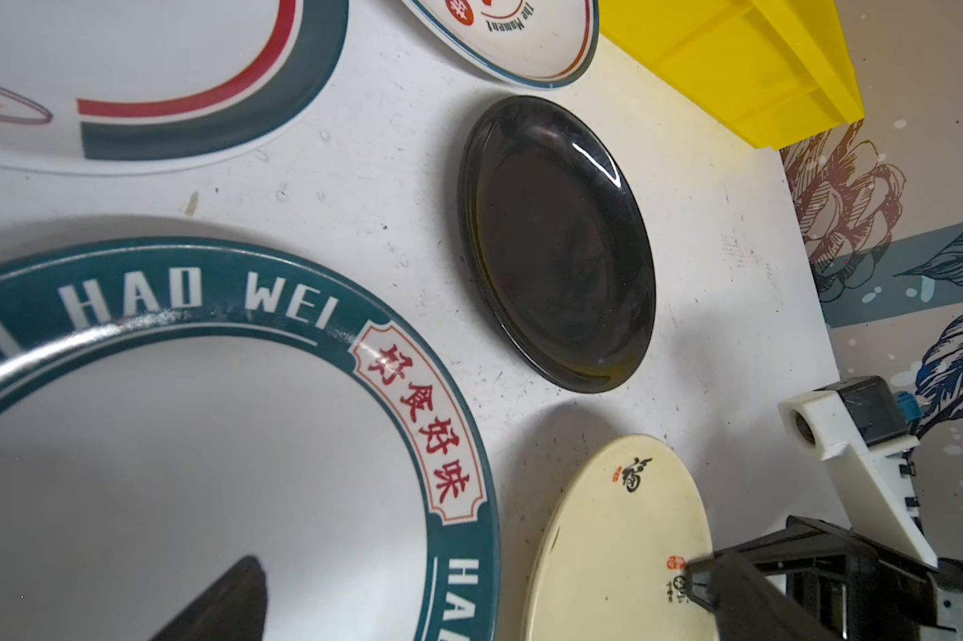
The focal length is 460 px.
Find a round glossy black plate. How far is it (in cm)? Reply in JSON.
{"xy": [555, 236], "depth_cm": 25.4}
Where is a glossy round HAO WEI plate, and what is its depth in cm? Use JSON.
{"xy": [143, 429], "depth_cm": 12.2}
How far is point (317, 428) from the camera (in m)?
0.151
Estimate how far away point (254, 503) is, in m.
0.137
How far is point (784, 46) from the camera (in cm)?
36.3
